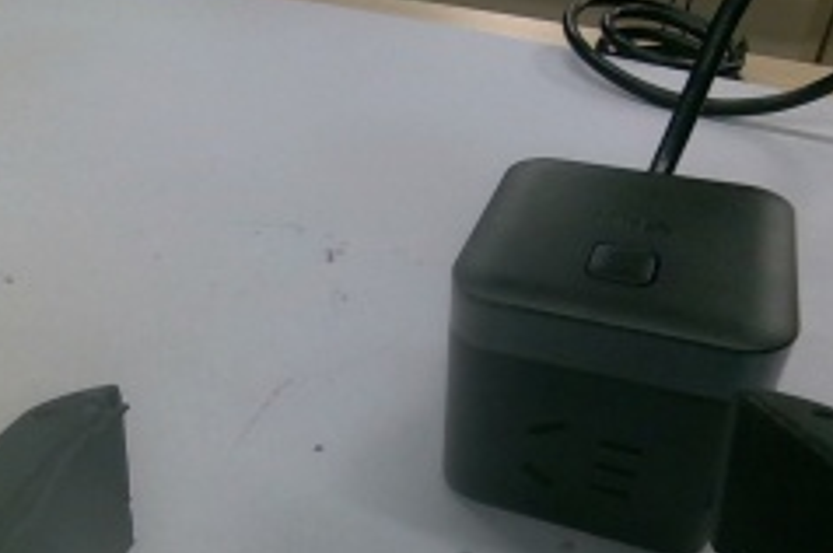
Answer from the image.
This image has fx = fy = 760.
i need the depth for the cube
13.0 centimetres
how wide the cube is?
5.5 centimetres
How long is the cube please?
7.9 centimetres
